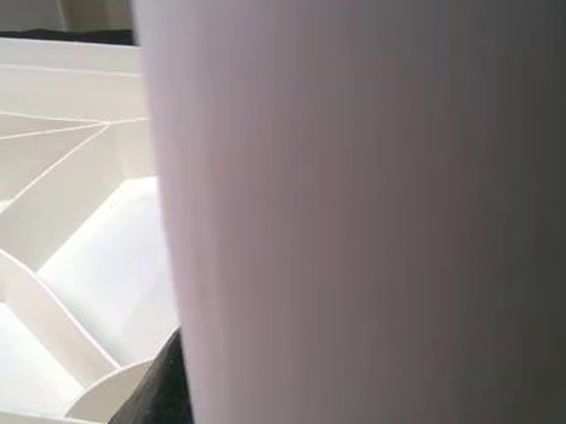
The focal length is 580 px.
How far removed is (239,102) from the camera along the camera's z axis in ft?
0.161

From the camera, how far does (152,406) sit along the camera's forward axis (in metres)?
0.065

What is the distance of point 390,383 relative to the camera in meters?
0.052

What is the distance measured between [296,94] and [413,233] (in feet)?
0.048

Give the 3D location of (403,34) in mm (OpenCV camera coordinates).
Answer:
(9, -13, 42)

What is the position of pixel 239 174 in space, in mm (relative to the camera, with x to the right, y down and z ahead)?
(-4, -3, 52)

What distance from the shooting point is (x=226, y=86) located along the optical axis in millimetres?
49

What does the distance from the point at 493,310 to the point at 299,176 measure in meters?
0.020

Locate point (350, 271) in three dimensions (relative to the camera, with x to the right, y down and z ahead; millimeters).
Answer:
(6, 5, 50)

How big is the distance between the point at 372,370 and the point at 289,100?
0.026 meters

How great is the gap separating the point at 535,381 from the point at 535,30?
0.101ft

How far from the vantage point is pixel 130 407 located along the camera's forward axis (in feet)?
0.222

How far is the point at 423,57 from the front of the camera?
4.2 cm

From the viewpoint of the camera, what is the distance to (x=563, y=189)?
1.70 inches

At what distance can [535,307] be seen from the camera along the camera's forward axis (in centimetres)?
4.7

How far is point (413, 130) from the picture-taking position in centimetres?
4.4

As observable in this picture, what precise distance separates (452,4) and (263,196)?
0.86 inches
